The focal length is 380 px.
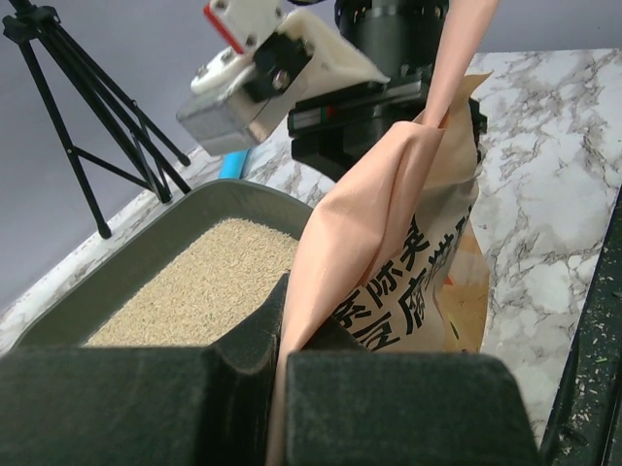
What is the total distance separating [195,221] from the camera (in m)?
0.551

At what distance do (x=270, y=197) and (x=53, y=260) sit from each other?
0.428 meters

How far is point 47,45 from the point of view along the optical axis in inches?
18.16

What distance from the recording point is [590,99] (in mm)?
512

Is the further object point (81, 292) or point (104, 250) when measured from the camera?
point (104, 250)

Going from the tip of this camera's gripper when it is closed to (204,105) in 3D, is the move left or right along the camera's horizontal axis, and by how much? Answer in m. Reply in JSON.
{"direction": "left", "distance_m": 0.035}

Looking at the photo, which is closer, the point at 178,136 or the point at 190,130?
the point at 190,130

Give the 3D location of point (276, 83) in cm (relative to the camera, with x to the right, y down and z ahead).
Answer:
(-1.3, -5.6, 13.6)

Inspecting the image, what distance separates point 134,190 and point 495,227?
62.2 centimetres

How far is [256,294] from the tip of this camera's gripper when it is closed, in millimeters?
303

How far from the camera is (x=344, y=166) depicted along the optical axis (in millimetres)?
196

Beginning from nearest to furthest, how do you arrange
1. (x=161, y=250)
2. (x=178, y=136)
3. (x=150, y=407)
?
(x=150, y=407) → (x=161, y=250) → (x=178, y=136)

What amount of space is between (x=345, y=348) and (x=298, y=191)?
501mm

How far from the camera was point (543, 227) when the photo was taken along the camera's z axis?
397mm

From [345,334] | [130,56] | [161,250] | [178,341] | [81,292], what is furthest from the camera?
[130,56]

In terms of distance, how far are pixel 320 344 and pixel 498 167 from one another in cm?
47.2

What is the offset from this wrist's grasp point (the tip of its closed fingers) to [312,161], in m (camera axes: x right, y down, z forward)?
(0.006, -0.058, 0.047)

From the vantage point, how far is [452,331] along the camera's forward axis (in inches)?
8.91

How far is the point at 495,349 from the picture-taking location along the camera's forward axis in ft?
1.076

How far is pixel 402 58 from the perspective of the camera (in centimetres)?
18.1

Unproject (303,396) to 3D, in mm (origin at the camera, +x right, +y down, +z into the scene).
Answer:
(-1, 13, 32)

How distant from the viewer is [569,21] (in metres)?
0.622

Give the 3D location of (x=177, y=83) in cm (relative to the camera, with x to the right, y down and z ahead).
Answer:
(-26.5, -29.9, 73.4)

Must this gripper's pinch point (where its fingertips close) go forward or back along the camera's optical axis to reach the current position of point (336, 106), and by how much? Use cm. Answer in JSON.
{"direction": "forward", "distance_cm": 2.7}

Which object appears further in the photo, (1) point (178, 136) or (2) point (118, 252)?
(1) point (178, 136)

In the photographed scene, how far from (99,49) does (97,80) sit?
7.40 inches

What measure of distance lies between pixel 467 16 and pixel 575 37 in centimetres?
71.4
